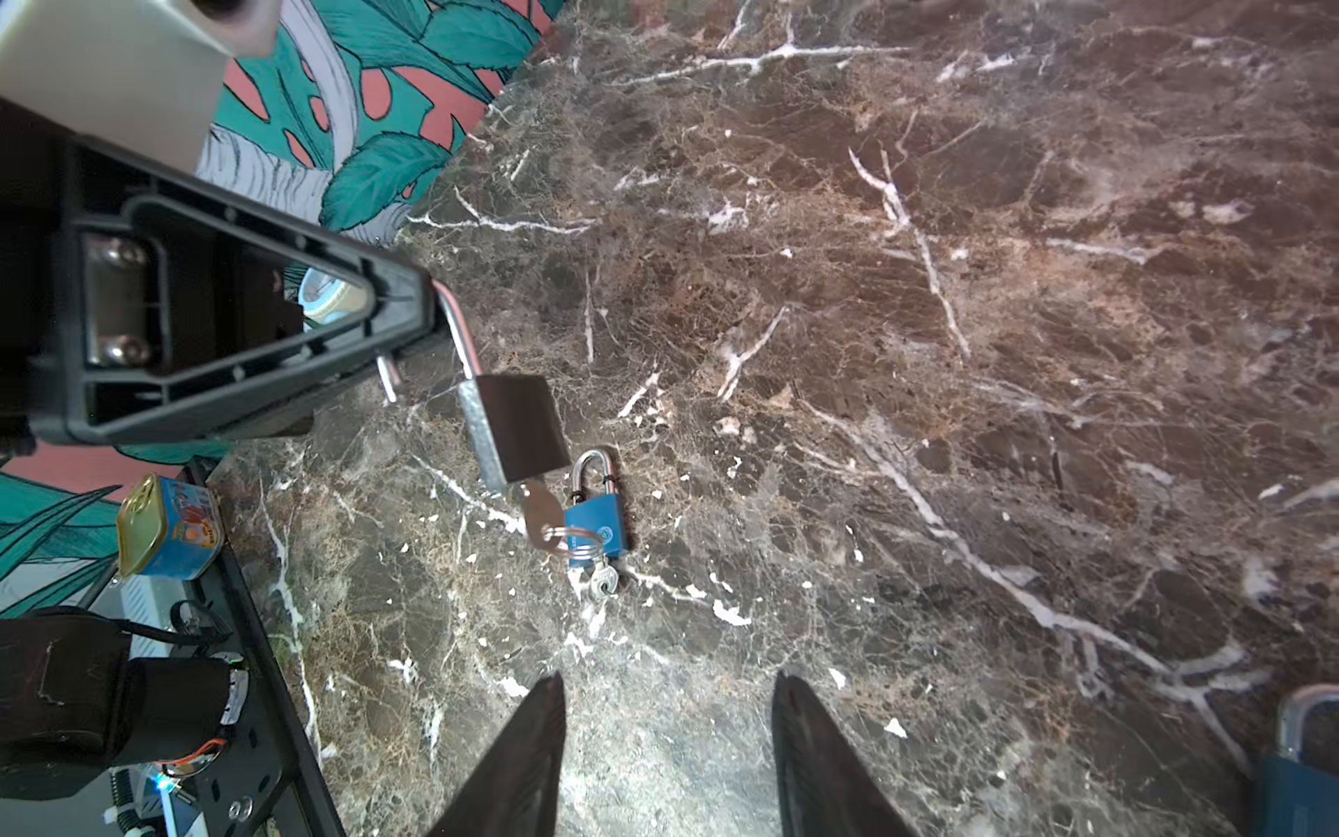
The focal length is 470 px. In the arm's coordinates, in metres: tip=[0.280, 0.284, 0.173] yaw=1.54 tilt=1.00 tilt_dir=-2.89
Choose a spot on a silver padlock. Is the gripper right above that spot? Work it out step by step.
Silver padlock: pixel (515, 427)
Spot straight below the gripper: (789, 695)
Gap right in the image ≈ -0.034 m
Gap up in the image ≈ 0.058 m
Image right, in the arm's axes = (cos(yaw), sin(yaw)) = (cos(1.54), sin(1.54)) = (0.031, 1.000)
Image up, in the arm's axes = (-sin(yaw), cos(yaw)) = (-1.000, 0.031)
Move = gap right × image right + gap up × image up = -0.034 × (0.031, 1.000) + 0.058 × (-1.000, 0.031) = (-0.059, -0.032) m
Target = tip + move = (0.280, 0.284) + (-0.059, -0.032) = (0.221, 0.252) m
Length of the move = √((-0.059)² + (-0.032)²) = 0.067 m
Lined up (within 0.02 m)? 0.067 ≥ 0.02, so no
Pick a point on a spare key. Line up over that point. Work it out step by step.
Spare key: pixel (604, 579)
Spot straight below the gripper: (789, 695)
Gap right in the image ≈ -0.099 m
Gap up in the image ≈ 0.057 m
Image right, in the arm's axes = (cos(yaw), sin(yaw)) = (cos(1.54), sin(1.54)) = (0.031, 1.000)
Image up, in the arm's axes = (-sin(yaw), cos(yaw)) = (-1.000, 0.031)
Move = gap right × image right + gap up × image up = -0.099 × (0.031, 1.000) + 0.057 × (-1.000, 0.031) = (-0.060, -0.097) m
Target = tip + move = (0.280, 0.284) + (-0.060, -0.097) = (0.220, 0.187) m
Length of the move = √((-0.060)² + (-0.097)²) = 0.114 m
Already lined up (within 0.02 m)? 0.114 ≥ 0.02, so no
